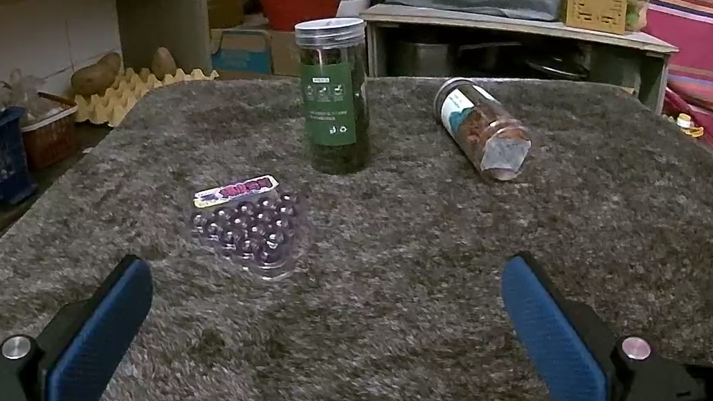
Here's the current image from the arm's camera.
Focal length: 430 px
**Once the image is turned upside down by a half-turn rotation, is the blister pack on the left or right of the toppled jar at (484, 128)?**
Right.

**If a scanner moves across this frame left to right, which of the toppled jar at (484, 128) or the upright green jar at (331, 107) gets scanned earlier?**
The upright green jar.

